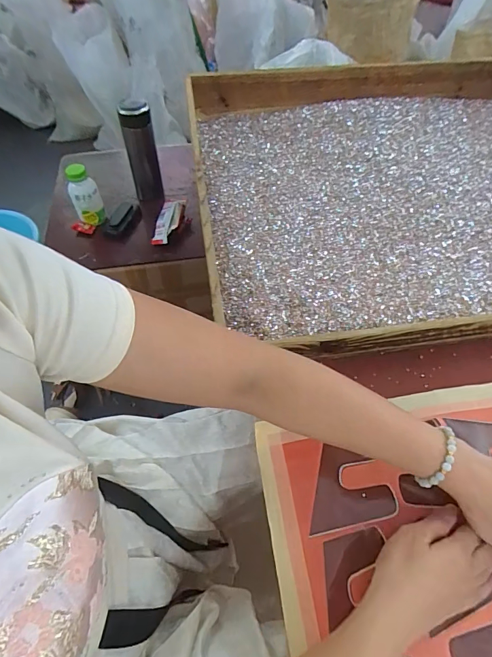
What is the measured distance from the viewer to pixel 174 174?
3.357ft

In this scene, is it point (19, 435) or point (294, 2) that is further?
point (294, 2)

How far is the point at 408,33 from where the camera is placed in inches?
63.12

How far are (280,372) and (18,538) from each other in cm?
22.2

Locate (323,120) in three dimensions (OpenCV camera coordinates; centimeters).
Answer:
(15.3, -41.2, 77.5)

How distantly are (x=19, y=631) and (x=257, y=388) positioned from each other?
0.23m

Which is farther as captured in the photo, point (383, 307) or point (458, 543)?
point (383, 307)

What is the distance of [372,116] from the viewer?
2.550 feet

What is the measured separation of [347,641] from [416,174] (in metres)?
0.68

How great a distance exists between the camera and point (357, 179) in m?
0.69

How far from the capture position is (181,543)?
19.88 inches

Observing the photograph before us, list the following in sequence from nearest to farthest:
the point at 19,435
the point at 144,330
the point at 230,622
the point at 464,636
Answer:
the point at 19,435
the point at 144,330
the point at 464,636
the point at 230,622

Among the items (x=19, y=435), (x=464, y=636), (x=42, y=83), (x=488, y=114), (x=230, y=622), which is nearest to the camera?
(x=19, y=435)

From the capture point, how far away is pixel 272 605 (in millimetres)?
614

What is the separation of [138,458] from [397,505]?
317mm

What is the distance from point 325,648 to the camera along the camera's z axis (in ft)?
1.02

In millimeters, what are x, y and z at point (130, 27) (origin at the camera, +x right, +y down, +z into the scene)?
(-438, -1136, 1475)

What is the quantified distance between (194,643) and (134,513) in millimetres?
150

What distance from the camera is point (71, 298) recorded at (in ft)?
0.86

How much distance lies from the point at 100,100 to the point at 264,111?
119.5cm

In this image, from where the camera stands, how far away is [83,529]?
0.28 m

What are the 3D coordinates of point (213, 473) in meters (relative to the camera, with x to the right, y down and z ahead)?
(-0.043, 0.193, 0.522)
